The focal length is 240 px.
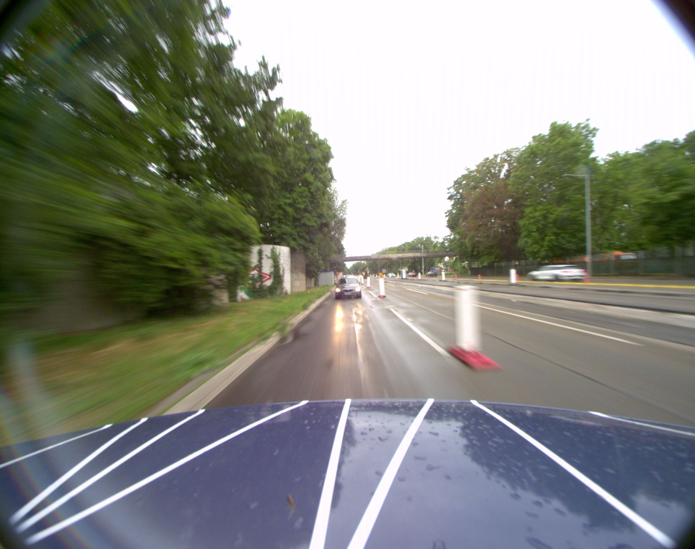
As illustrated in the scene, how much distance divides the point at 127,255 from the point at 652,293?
69.4 ft

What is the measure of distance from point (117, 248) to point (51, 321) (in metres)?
2.32

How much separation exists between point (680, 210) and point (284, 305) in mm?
30541

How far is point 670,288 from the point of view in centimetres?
1397

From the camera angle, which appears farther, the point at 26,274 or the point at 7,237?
the point at 26,274

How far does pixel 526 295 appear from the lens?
13.1m

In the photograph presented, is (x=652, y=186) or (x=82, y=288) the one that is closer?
(x=82, y=288)

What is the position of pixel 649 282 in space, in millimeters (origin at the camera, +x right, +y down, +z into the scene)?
(22944, 389, 18653)

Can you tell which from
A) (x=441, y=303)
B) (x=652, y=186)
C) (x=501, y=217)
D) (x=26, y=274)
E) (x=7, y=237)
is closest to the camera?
(x=7, y=237)

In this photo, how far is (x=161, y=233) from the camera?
732cm

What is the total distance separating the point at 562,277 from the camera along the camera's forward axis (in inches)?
798

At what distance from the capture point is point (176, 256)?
6588mm

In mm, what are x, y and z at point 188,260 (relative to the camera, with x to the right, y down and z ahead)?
(-4543, -470, 6926)

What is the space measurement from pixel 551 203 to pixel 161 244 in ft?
137

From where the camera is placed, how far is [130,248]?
6.62 metres

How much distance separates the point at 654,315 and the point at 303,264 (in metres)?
23.1

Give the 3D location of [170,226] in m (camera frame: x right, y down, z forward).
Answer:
(-5.46, -1.53, 7.45)

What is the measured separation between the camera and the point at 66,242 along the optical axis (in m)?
2.45

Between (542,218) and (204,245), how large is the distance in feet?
123

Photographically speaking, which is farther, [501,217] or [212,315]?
[501,217]

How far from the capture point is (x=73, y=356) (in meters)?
4.90

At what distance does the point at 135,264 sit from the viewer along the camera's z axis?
22.4 ft

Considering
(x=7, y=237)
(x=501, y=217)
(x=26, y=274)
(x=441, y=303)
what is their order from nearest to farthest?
(x=7, y=237) < (x=26, y=274) < (x=441, y=303) < (x=501, y=217)
